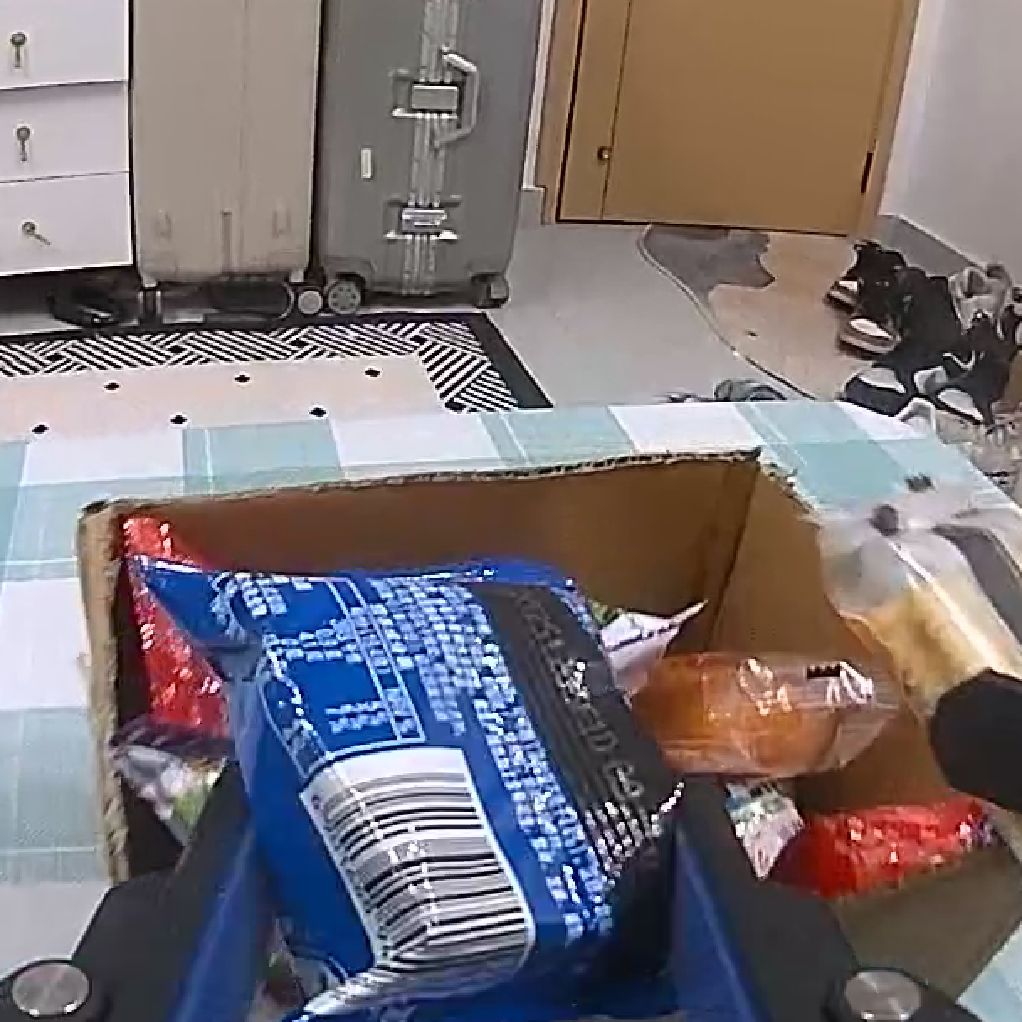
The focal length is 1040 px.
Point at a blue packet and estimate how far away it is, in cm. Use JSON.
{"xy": [456, 782], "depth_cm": 11.5}
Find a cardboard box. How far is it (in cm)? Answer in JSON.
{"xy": [716, 532], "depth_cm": 40.8}
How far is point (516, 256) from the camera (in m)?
2.340
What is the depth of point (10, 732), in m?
0.422
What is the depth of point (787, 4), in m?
2.367
